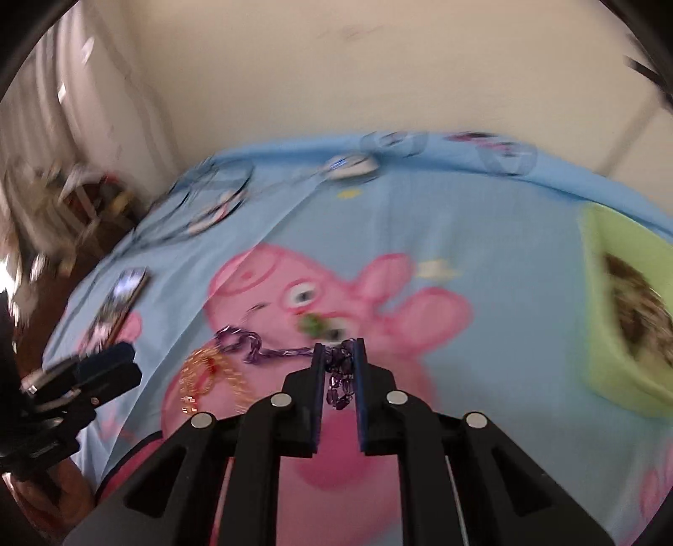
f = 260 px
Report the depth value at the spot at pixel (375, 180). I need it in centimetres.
~29.6 centimetres
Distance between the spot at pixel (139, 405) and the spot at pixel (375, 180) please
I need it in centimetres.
~34.0 centimetres
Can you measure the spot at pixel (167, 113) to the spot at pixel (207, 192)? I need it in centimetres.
~33.7 centimetres
